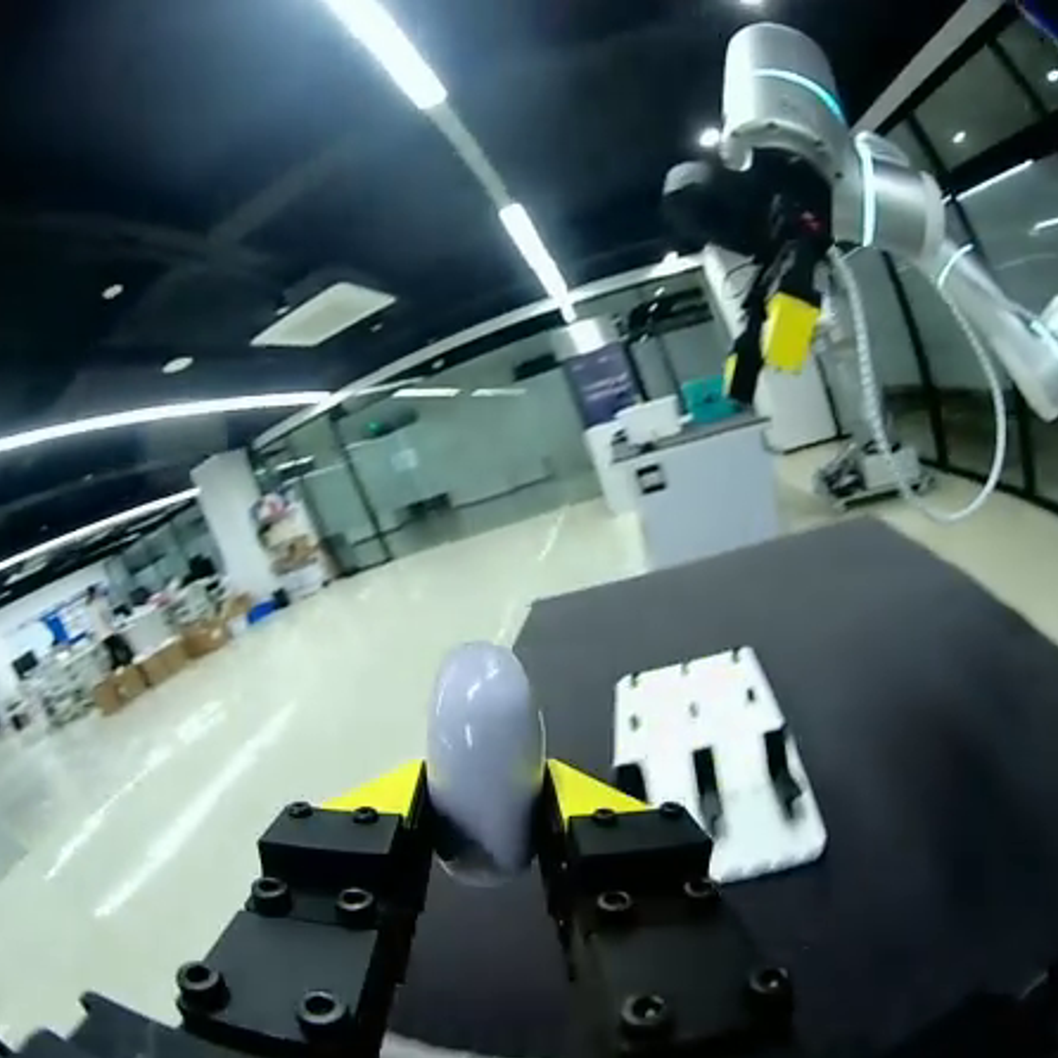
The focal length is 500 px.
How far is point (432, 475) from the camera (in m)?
5.463
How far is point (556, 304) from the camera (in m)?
4.566
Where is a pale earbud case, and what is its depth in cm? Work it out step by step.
Location: (480, 722)
Endpoints: (428, 753), (544, 761)
Size in pixels = sqrt((544 - 428)^2 + (761 - 753)^2) = 116 px
Physical size ≈ 2.5 cm
Distance = focal length * physical size / size in pixels = 500 * 2.5 / 116 = 10.8 cm
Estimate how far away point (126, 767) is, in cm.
279.9
